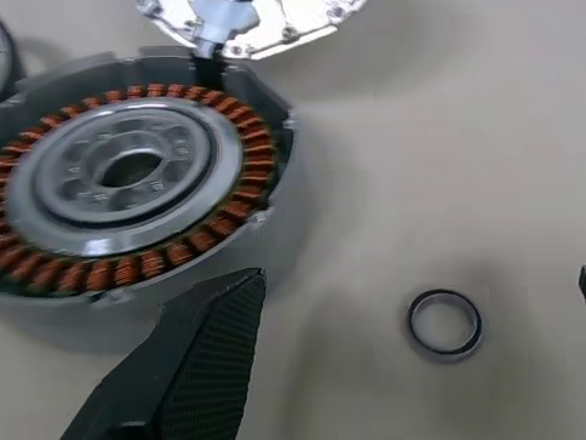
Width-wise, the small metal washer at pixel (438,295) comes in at 19 millimetres.
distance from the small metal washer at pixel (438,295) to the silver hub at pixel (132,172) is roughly 91 millimetres
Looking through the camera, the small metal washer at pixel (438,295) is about 127 millimetres away.
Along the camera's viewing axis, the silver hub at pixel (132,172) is 132 millimetres out.
